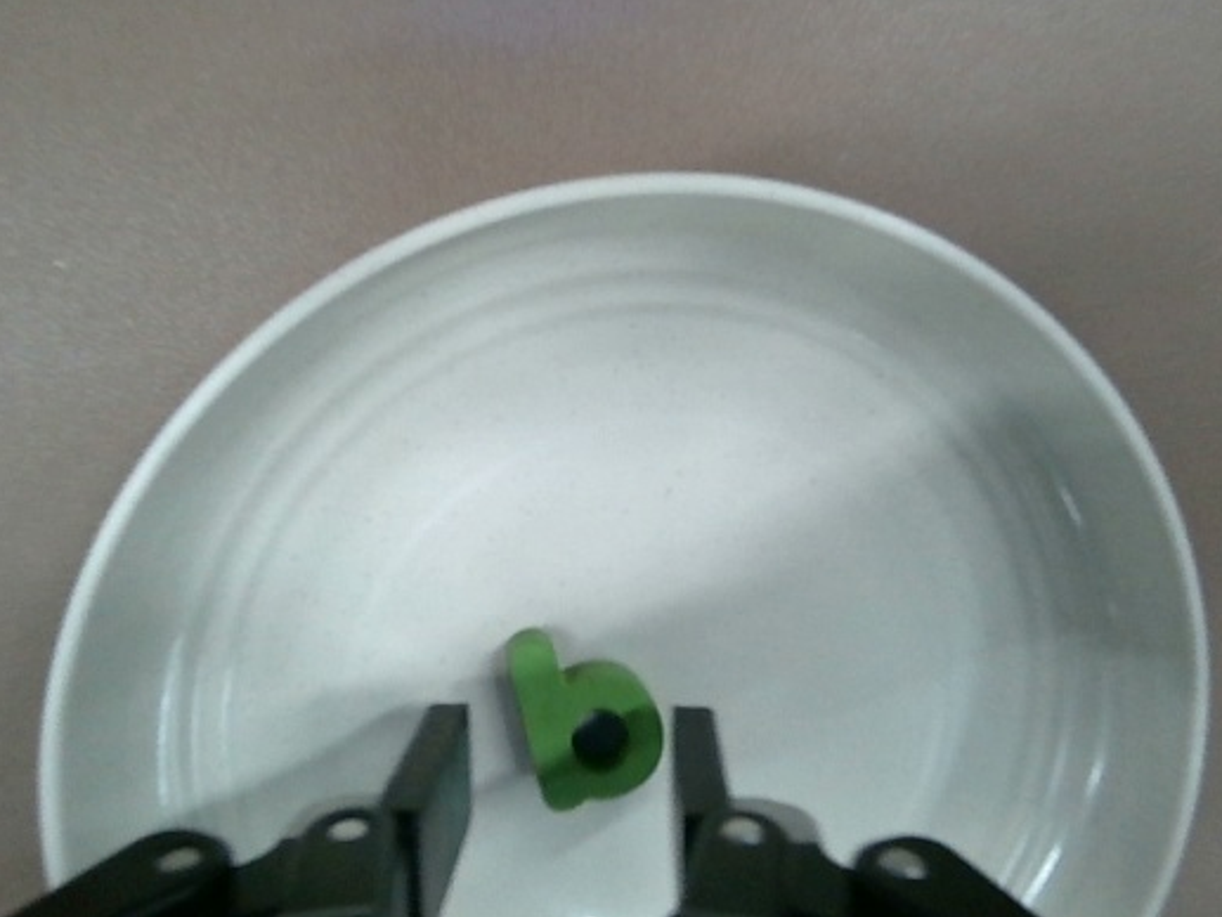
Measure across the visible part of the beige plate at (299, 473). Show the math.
True span ≈ 18.5 cm
Edges: (79, 583), (1197, 583)
Apparent span = 1197 − 79 = 1118 px
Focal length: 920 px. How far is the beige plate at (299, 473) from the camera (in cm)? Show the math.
Depth = focal length × true span / apparent span = 920 × 18.5 / 1118 = 15.2 cm
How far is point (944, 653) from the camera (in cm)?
18.0
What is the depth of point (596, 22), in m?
0.16
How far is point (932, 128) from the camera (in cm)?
17.2
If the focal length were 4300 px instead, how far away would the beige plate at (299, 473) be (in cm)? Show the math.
Depth = focal length × true span / apparent span = 4300 × 18.5 / 1118 = 71.2 cm
